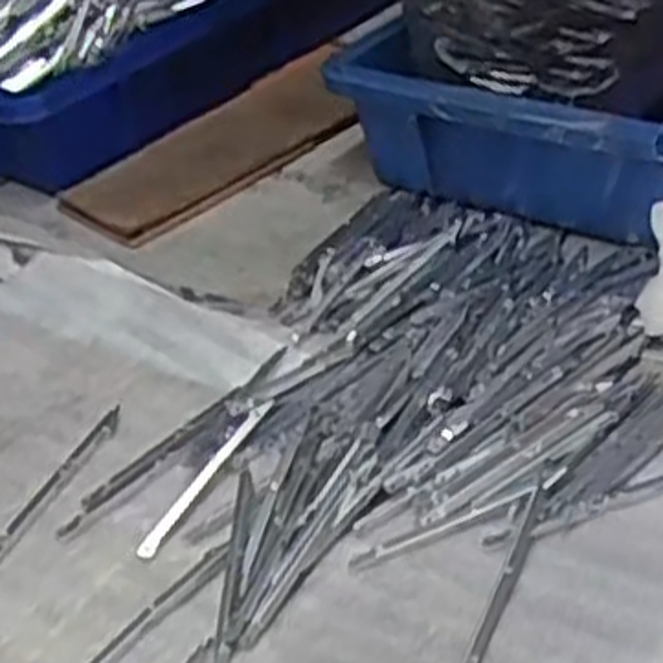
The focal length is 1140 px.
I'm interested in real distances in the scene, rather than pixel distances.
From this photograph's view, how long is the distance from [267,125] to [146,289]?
17.4cm

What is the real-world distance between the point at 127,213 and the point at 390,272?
167 millimetres

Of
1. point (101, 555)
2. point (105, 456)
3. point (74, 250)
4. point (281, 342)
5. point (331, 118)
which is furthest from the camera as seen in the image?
point (331, 118)

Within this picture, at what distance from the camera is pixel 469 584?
0.405 m

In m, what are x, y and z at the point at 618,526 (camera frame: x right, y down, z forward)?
(0.107, 0.073, 0.414)

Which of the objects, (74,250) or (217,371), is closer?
(217,371)

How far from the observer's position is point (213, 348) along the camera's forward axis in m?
0.558

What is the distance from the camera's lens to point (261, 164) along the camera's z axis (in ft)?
2.295

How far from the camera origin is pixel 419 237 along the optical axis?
0.592 meters

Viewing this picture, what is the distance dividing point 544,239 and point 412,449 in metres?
0.181

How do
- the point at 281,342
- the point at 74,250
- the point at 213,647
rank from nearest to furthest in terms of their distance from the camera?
the point at 213,647 → the point at 281,342 → the point at 74,250

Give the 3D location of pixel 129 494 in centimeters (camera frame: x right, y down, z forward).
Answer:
(-8.0, 6.7, 47.4)

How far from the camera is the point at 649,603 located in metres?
0.377

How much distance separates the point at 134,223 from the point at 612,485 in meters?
0.333

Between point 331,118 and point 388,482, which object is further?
point 331,118

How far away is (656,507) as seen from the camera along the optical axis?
41.8 cm

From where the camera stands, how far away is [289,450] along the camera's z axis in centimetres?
47.5

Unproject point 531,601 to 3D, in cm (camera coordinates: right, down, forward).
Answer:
(7.1, 9.6, 39.4)

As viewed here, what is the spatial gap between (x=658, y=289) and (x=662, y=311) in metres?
0.010

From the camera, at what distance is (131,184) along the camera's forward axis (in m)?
0.679

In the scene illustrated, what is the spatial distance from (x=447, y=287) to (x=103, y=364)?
16.5cm

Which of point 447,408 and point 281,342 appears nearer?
point 447,408

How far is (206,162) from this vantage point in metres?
0.709
